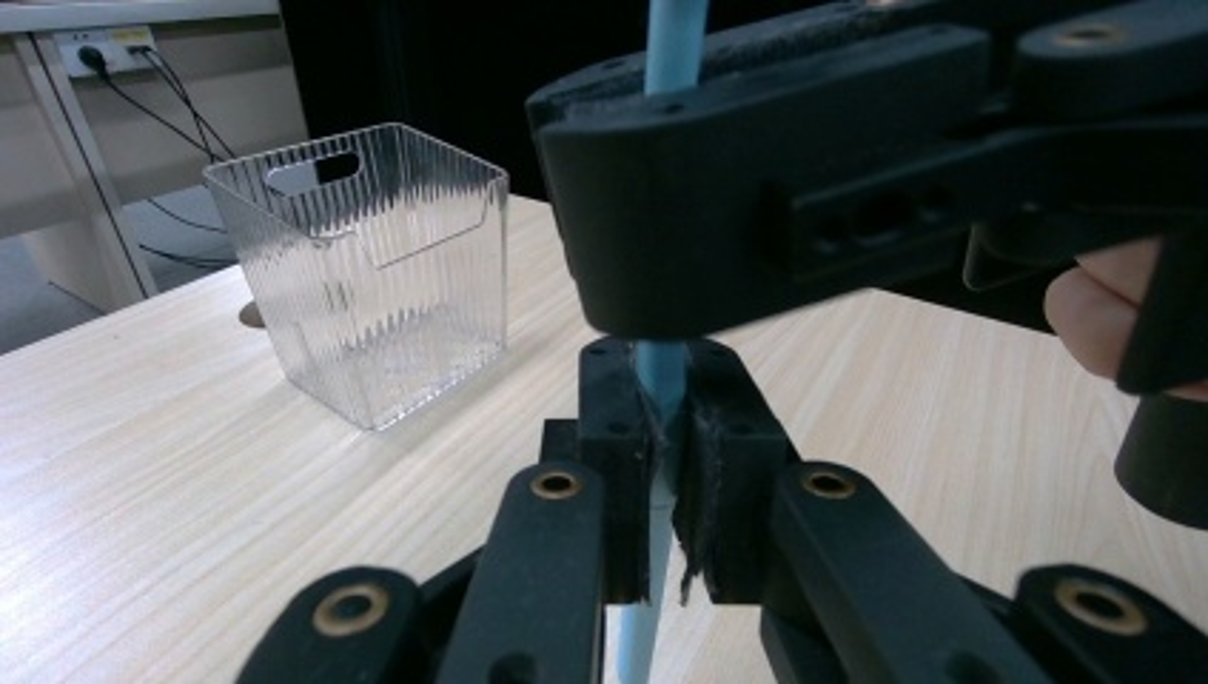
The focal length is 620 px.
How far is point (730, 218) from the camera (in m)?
0.05
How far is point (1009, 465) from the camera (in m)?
0.30
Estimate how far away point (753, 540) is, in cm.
7.8
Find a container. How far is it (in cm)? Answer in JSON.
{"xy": [363, 212], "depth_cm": 34.6}
